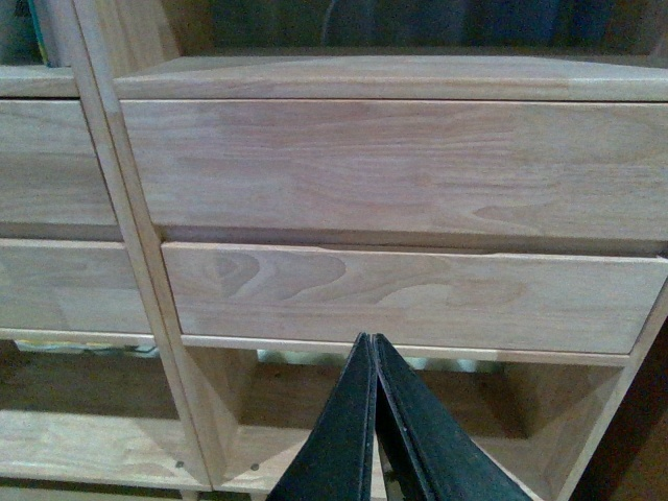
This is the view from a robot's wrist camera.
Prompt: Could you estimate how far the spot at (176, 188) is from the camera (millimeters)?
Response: Around 432 mm.

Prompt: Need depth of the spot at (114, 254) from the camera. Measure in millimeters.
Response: The spot at (114, 254) sits about 485 mm away.

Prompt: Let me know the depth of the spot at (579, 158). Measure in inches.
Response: It's roughly 15.0 in from the lens.

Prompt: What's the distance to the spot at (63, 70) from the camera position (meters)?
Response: 0.405 m or so.

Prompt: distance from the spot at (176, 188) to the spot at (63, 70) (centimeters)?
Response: Around 15.5 cm.

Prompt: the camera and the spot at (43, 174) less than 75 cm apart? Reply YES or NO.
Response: YES

